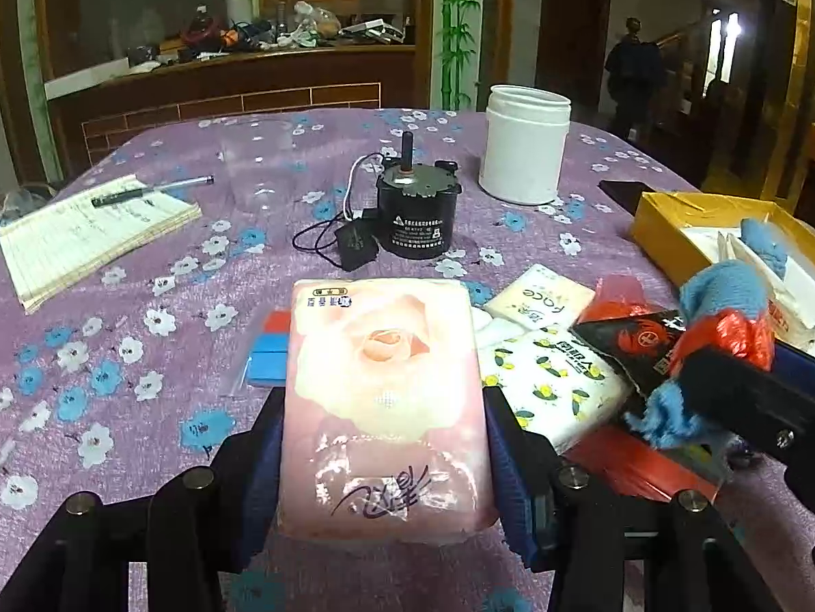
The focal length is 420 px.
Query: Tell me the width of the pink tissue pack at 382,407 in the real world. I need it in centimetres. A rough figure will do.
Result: 5 centimetres
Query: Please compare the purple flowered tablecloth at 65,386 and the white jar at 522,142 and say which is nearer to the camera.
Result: The purple flowered tablecloth
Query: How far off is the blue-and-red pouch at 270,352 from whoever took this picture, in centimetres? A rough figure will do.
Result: 21 centimetres
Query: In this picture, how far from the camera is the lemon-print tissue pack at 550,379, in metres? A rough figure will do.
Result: 0.15 metres
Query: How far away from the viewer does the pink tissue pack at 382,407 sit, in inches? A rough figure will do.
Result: 4 inches
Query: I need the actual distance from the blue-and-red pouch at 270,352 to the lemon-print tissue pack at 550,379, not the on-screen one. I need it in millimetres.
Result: 134 millimetres
